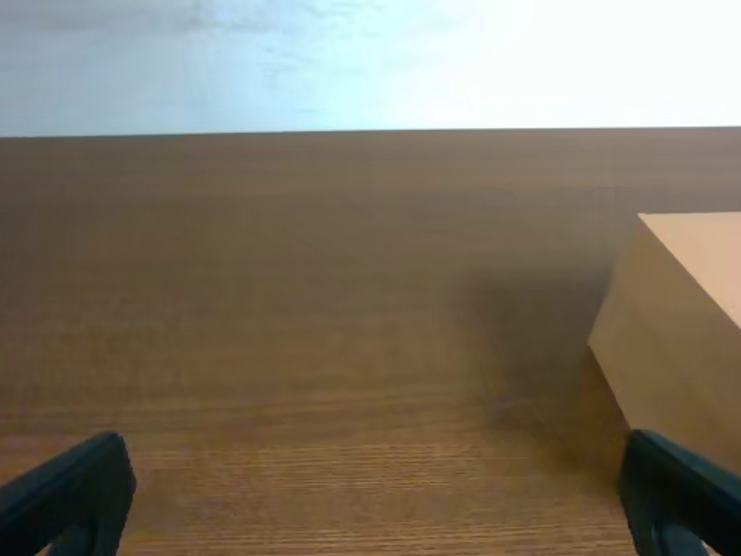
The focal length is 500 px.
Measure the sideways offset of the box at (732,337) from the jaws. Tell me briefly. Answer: I'd say 142mm right.
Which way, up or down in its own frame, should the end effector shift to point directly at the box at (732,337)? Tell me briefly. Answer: It's down in the gripper's frame.
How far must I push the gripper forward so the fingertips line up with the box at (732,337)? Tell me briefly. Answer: Something like 99mm.
